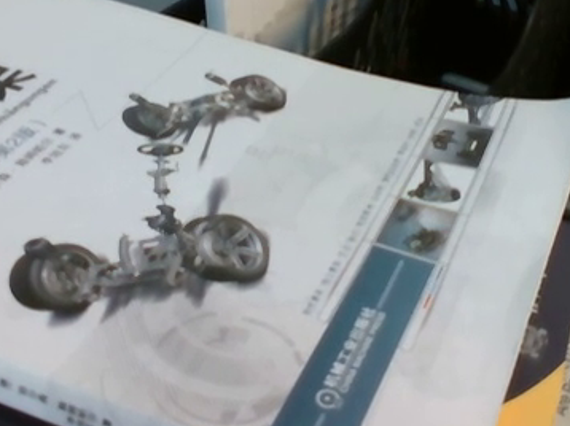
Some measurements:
In camera coordinates, the spot at pixel column 238, row 344 has a depth of 10.6in.
The white book seen at column 201, row 239 has a depth from the camera of 11.9in.
Between the spot at pixel column 37, row 325 and the spot at pixel column 137, row 172, the one more in the foreground is the spot at pixel column 37, row 325.
The actual distance between the white book seen at column 201, row 239 and the spot at pixel column 238, row 344 is close to 1.8in.
